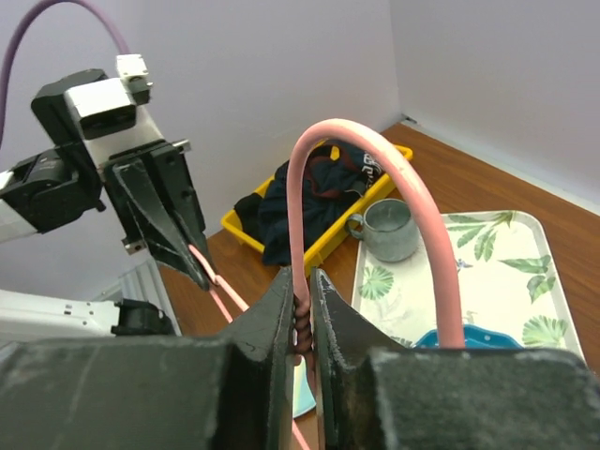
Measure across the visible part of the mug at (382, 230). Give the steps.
Physical size: about 10.7 cm
Opposite edges: (370, 206), (398, 261)
Apparent size = sqrt((398 - 370)^2 + (261 - 206)^2) = 62 px
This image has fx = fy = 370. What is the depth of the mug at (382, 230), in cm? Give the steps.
Distance from the camera = focal length * physical size / apparent size = 370 * 10.7 / 62 = 63.9 cm
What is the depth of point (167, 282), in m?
0.80
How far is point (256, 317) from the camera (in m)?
0.09
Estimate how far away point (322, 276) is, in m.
0.13
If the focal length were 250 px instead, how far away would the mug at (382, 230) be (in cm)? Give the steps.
Distance from the camera = focal length * physical size / apparent size = 250 * 10.7 / 62 = 43.1 cm
